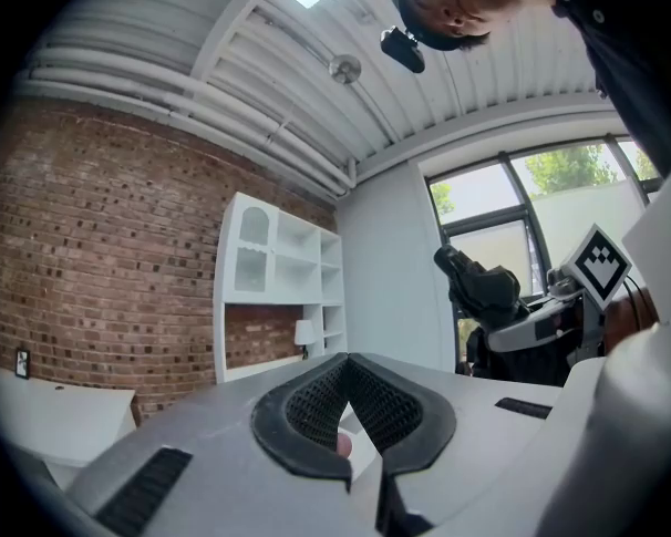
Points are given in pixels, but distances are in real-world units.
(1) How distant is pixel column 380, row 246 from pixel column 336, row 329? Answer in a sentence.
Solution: My estimate is 0.91 m.
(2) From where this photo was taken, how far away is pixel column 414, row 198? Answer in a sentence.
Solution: That's 1.47 m.
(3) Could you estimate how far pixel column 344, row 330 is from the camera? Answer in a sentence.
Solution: The depth is 1.43 m.
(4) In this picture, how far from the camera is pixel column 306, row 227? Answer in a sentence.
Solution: I'd say 1.39 m.
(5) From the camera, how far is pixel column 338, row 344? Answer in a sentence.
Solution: I'd estimate 1.44 m.
